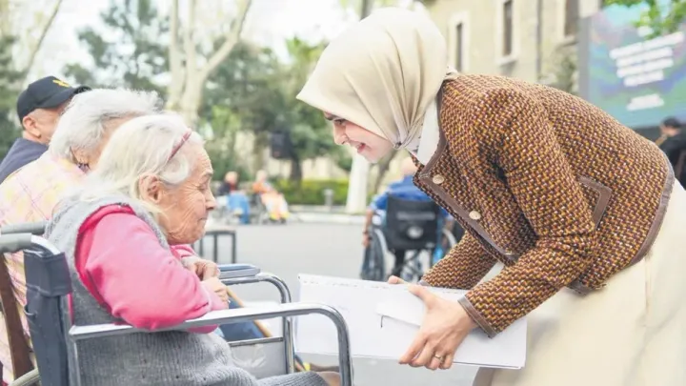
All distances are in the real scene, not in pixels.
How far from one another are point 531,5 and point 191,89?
1014 cm

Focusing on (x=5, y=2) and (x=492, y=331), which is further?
(x=5, y=2)

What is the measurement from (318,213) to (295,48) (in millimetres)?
11986

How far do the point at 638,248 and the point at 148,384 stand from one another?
1002 mm

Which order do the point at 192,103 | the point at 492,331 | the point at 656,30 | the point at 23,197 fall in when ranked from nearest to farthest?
the point at 492,331
the point at 23,197
the point at 656,30
the point at 192,103

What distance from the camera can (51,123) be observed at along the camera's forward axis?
3.44 m

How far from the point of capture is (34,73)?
1035 inches

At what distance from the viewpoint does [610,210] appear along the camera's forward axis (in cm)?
152

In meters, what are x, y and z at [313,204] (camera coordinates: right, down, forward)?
(-1.28, 0.51, 35.75)

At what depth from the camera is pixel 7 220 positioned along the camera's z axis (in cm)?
251

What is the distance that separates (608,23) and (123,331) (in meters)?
13.8

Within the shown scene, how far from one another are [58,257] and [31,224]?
680 millimetres

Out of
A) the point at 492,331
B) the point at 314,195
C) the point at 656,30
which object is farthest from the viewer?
the point at 314,195

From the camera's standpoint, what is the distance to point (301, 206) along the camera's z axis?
116ft

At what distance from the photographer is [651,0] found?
1012 centimetres

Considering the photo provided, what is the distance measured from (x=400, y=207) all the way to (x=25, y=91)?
418cm

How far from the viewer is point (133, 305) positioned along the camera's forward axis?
5.03ft

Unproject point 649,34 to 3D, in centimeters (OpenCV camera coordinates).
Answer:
(428, -221, 1131)

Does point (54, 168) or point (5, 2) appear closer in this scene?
point (54, 168)

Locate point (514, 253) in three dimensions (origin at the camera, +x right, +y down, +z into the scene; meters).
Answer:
(0.33, 0.12, 1.56)

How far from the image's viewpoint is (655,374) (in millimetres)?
1536

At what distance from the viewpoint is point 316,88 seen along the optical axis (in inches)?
61.5
